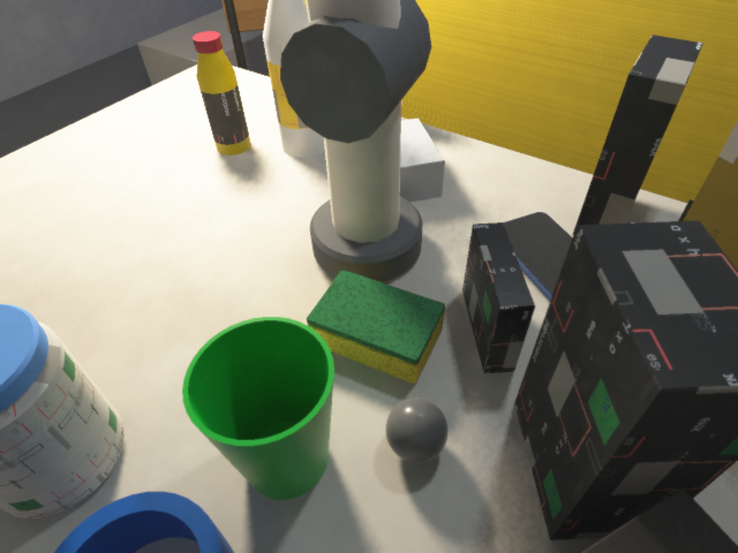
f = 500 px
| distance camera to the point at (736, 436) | 21.2 cm. |
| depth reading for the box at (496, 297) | 34.5 cm. |
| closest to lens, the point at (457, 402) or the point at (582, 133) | The point at (457, 402). |
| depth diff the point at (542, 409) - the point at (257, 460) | 4.8 cm. |
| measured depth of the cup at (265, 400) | 34.7 cm. |
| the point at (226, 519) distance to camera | 32.4 cm. |
